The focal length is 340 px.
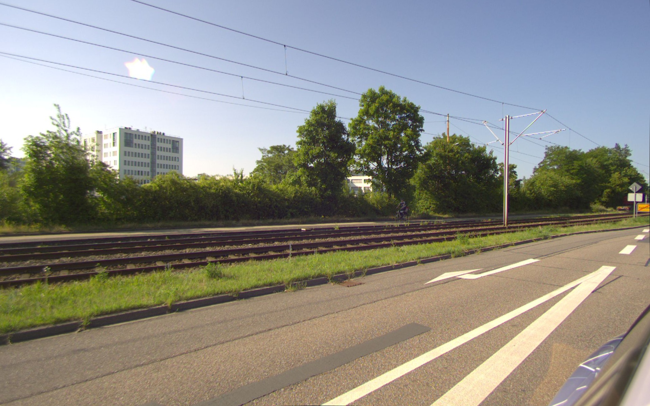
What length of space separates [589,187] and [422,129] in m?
49.8

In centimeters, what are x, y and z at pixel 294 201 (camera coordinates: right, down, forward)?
(-193, 14, 2498)

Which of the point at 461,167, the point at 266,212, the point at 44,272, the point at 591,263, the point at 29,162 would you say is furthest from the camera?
the point at 461,167

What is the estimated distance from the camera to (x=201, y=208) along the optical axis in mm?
21255

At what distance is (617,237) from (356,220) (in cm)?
1590

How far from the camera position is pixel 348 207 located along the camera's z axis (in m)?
28.4

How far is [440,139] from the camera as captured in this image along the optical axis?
122 feet

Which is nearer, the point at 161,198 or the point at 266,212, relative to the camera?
the point at 161,198

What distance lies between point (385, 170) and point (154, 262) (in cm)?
2435

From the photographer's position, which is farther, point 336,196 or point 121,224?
point 336,196

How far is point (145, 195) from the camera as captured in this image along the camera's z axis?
63.4ft

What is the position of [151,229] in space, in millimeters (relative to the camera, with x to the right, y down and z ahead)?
(-9140, 1585, 18187)

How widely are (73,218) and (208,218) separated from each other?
6.92m

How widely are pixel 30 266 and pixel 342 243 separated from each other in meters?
9.14

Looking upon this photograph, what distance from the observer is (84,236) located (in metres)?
14.0

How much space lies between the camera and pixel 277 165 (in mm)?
77002

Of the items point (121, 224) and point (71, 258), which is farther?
point (121, 224)

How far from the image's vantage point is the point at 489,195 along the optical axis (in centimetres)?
4154

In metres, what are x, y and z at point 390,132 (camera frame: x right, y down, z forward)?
(6.02, -5.52, 28.93)

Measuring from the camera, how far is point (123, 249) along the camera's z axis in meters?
10.4

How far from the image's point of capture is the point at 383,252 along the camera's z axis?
932 centimetres

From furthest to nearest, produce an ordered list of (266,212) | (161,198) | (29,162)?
1. (266,212)
2. (161,198)
3. (29,162)

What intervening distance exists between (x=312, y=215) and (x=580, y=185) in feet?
199
